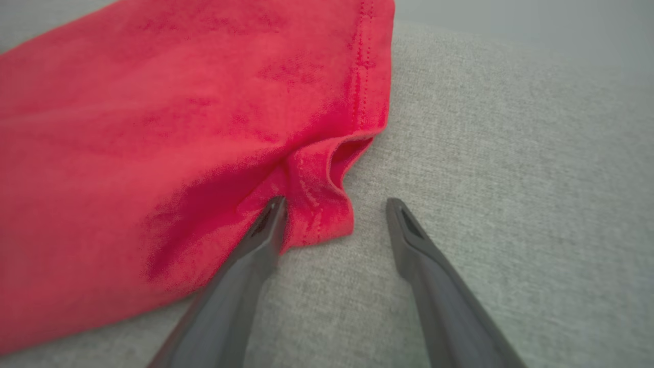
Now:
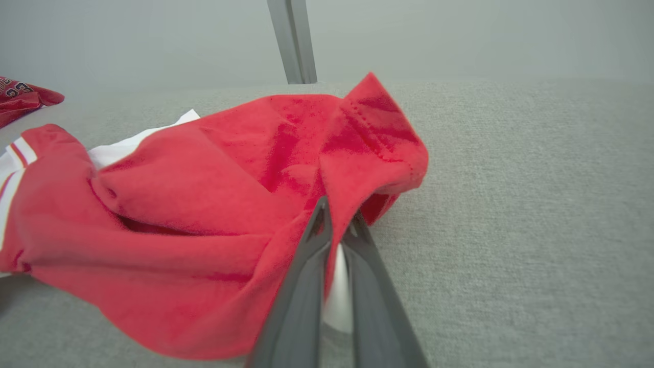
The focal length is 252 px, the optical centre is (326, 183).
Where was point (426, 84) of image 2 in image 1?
[567, 57]
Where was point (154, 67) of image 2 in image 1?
out of view
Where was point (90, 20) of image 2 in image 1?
out of view
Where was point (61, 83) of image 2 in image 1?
out of view
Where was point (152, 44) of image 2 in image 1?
out of view
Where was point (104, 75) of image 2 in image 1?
out of view
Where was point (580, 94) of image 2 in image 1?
out of view
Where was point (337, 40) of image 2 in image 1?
out of view
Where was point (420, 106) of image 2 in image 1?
[570, 93]
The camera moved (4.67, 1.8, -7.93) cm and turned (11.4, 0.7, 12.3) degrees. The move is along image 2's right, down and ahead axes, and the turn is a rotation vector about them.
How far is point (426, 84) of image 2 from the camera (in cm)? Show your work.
Same point in image 1: (567, 57)
Lens distortion: too large to triangulate
Estimated depth ≈ 28.1 cm
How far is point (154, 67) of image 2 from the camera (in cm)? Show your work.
Same point in image 1: out of view, so can't triangulate
Estimated depth ≈ 64.5 cm
